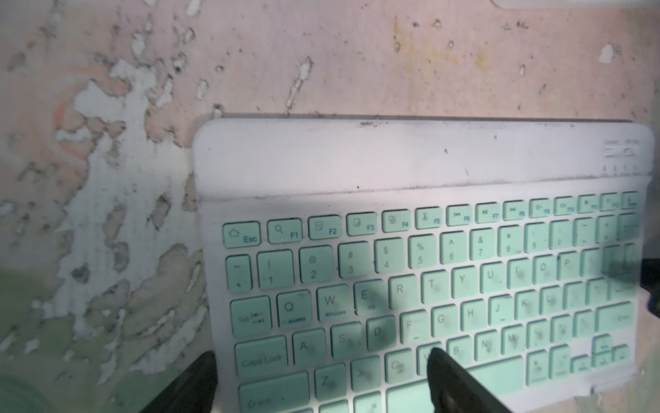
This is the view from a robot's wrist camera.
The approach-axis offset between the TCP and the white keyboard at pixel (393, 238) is 2.3 cm.
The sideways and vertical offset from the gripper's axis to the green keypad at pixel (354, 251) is 1.2 cm to the right and 3.1 cm up.
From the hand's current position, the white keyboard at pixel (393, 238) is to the right.
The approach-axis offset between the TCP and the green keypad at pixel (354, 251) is 1.8 cm.
